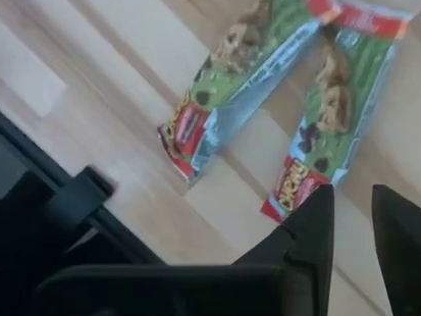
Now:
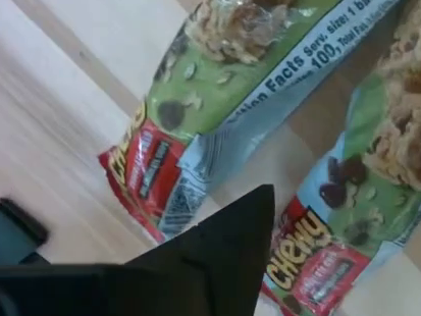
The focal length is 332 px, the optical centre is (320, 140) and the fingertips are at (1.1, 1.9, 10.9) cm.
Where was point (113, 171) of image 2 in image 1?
[165, 134]
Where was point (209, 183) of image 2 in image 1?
[219, 138]
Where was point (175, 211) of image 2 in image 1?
[200, 155]
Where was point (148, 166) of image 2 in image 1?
[188, 127]
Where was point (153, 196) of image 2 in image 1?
[189, 144]
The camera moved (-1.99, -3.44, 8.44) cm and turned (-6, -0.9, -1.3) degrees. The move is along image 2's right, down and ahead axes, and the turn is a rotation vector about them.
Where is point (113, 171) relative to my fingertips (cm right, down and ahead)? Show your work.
Same point in image 1: (165, 134)
Lens distortion: small
Corrected for the turn = (165, 134) rotated by (6, 0.9, 1.3) degrees = (171, 96)
Parallax in y = 96 - 171 = -75 px
Pixels from centre = 96 - 140 = -44 px
Depth = (focal length * move down - pixels from centre * move ahead) / parallax = (332 * (-3.44) - (-44) * 8.44) / (-75) = (-1142.08 - (-371.36)) / (-75) = -770.72 / (-75) = 10.3 cm
Right of the camera = (x - centre x) * depth / focal length = (113 - 320) * 10.3 / 332 = -6.4 cm
Down from the camera = (y - centre y) * depth / focal length = (171 - 140) * 10.3 / 332 = 1.0 cm
From the fingertips = (right, down, depth) - fingertips = (-6.4, 1.0, 10.3) - (1.1, 1.9, 10.9) = (-7.5, -0.9, -0.6) cm
Between the fingers? no
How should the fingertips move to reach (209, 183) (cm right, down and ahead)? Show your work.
Same point in image 1: (219, 138)
Lens distortion: small
Corrected for the turn = (219, 138) rotated by (6, 0.9, 1.3) degrees = (225, 101)
Parallax in y = 101 - 183 = -82 px
Pixels from centre = 101 - 140 = -39 px
Depth = (focal length * move down - pixels from centre * move ahead) / parallax = (332 * (-3.44) - (-39) * 8.44) / (-82) = (-1142.08 - (-329.16)) / (-82) = -812.92 / (-82) = 9.9 cm
Right of the camera = (x - centre x) * depth / focal length = (209 - 320) * 9.9 / 332 = -3.3 cm
Down from the camera = (y - centre y) * depth / focal length = (183 - 140) * 9.9 / 332 = 1.3 cm
From the fingertips = (right, down, depth) - fingertips = (-3.3, 1.3, 9.9) - (1.1, 1.9, 10.9) = (-4.4, -0.6, -1.0) cm
Between the fingers? maybe
